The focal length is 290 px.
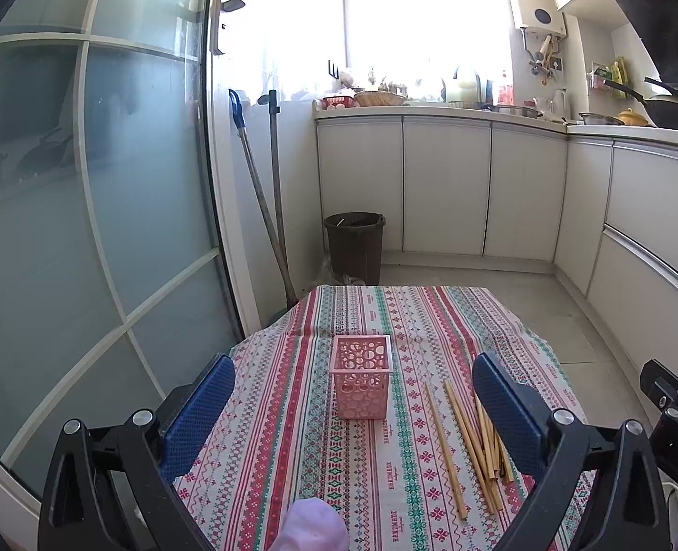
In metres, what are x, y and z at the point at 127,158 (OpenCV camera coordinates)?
(-0.279, -0.151, 0.285)

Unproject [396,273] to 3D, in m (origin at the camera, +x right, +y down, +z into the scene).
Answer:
(0.274, -0.010, 1.376)

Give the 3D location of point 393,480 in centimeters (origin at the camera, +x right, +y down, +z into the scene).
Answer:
(6.3, 24.9, 28.6)

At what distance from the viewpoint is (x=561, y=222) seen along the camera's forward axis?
43.08 inches

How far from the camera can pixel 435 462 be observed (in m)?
0.301

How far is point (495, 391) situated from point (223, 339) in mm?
555

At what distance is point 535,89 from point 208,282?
1996 millimetres

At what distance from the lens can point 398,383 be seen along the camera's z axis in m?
0.441

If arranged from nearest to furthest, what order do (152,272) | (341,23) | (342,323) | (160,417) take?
(160,417)
(152,272)
(342,323)
(341,23)

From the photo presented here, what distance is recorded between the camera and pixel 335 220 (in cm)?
128.4

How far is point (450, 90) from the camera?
1372 millimetres

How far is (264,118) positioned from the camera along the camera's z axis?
80.7 cm

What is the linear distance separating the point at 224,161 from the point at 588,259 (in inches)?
50.31

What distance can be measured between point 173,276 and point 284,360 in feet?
0.799

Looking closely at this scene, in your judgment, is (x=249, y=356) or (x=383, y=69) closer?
(x=249, y=356)

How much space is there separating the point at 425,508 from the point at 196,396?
313 millimetres

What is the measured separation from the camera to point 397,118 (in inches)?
44.76

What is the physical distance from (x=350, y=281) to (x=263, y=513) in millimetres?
962

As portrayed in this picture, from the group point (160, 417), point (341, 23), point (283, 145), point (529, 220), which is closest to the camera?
point (160, 417)

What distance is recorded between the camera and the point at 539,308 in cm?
100.8

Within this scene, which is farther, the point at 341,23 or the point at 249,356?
the point at 341,23

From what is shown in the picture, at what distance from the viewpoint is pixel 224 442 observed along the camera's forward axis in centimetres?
34.4

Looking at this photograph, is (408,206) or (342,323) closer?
(342,323)
